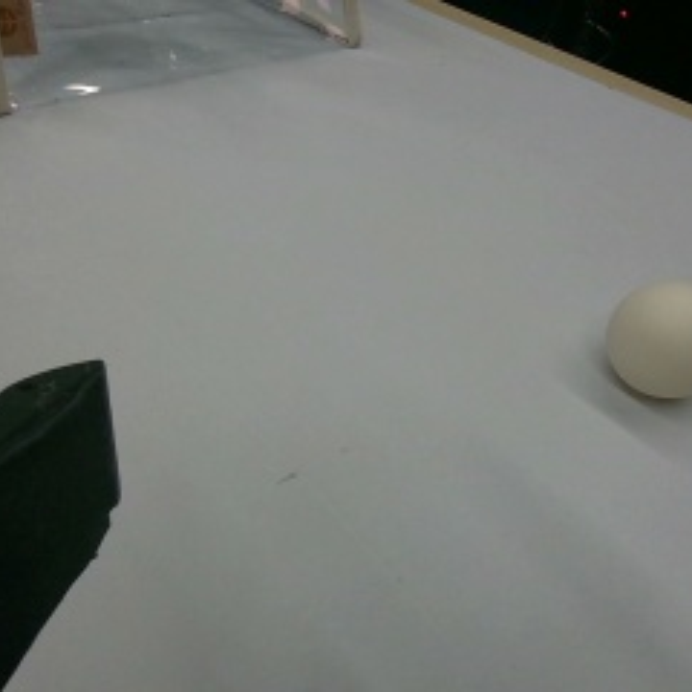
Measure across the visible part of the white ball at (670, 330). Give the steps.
Real size ≈ 3.7 cm
Edge pixels: (670, 284), (670, 396)
Size in the image = 396 - 284 = 112 px
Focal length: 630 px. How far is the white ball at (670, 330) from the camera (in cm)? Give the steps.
Depth = focal length · real size / size in the image = 630 · 3.7 / 112 = 20.8 cm
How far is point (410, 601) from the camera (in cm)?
15.4
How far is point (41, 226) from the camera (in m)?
0.251
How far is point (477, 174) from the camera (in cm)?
32.2
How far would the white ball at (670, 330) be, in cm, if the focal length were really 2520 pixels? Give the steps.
Depth = focal length · real size / size in the image = 2520 · 3.7 / 112 = 83.2 cm
